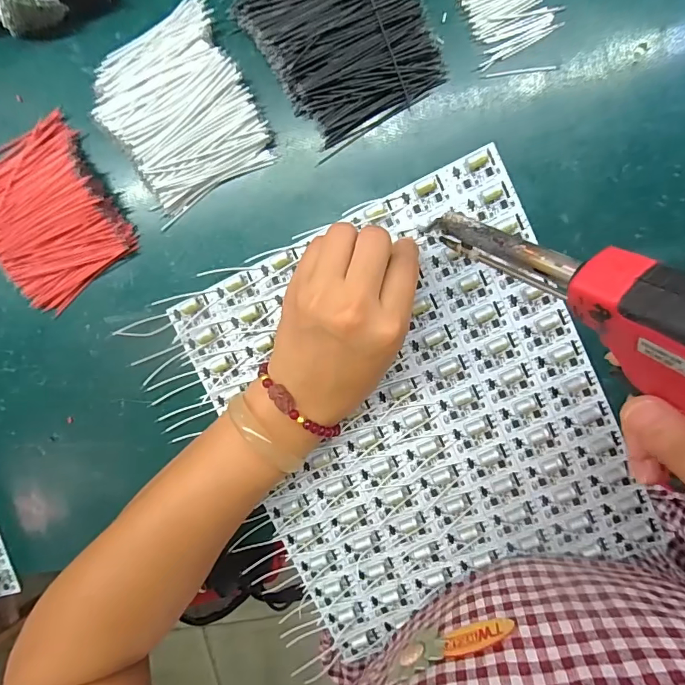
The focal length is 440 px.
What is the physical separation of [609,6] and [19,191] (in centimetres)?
38.7

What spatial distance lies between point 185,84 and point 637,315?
11.00 inches

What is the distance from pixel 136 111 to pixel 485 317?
0.842 feet

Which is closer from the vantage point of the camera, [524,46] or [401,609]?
[524,46]

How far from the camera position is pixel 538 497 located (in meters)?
0.298

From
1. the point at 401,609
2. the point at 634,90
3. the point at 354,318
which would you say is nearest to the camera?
the point at 354,318

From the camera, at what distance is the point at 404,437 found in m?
0.301

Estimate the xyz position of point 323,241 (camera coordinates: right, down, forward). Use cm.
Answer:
(-1.0, -5.5, 24.0)

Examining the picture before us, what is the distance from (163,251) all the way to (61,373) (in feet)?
0.393

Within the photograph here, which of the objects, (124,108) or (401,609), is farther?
(401,609)

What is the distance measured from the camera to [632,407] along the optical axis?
0.627 feet

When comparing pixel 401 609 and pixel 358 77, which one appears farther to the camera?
pixel 401 609

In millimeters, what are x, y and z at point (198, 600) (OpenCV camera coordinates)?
(-206, 370, 628)

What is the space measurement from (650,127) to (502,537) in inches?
11.13

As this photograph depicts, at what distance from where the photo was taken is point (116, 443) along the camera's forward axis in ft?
1.056

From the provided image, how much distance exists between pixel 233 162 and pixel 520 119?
185mm

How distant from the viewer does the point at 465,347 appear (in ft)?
0.957

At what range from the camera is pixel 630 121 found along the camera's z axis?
0.876 feet

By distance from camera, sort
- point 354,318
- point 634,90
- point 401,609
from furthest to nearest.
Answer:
point 401,609
point 634,90
point 354,318

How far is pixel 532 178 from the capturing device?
0.906 ft

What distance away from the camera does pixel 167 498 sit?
269 millimetres

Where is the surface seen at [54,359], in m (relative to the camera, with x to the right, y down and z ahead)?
(-0.211, 0.013, 0.324)

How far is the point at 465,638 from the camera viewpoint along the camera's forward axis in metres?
0.233
